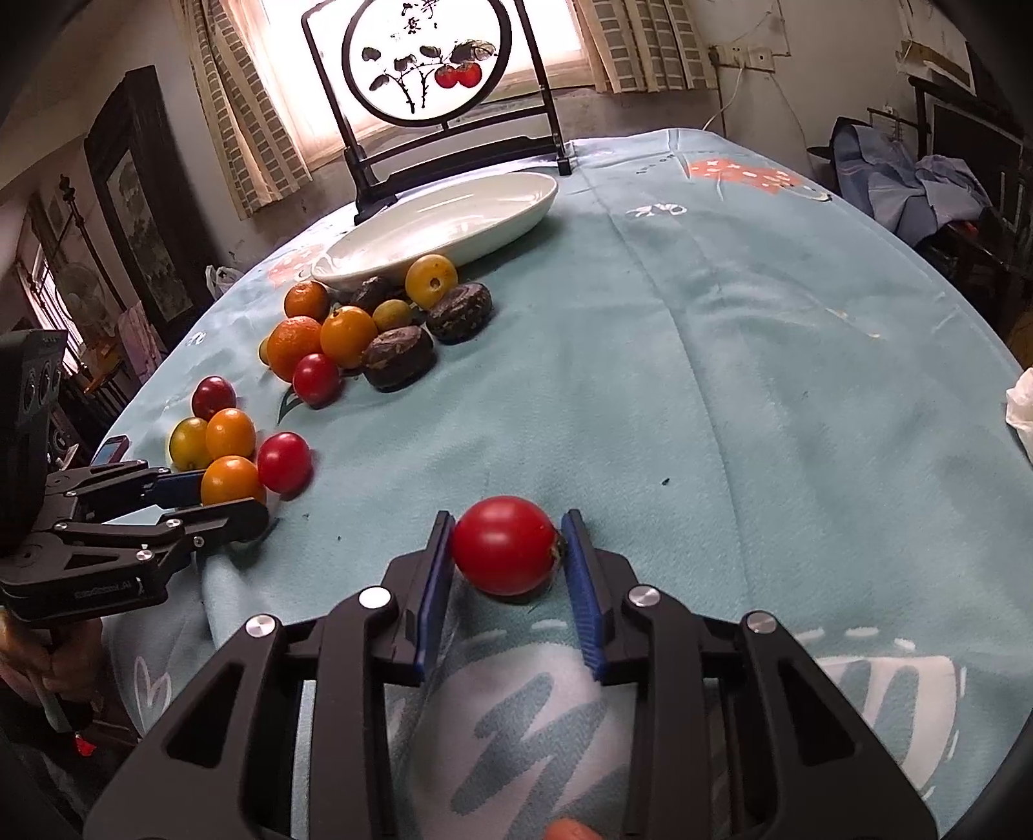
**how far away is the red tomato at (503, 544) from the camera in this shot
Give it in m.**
I'd say 0.102 meters.

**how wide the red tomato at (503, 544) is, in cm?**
It measures about 2.9 centimeters.

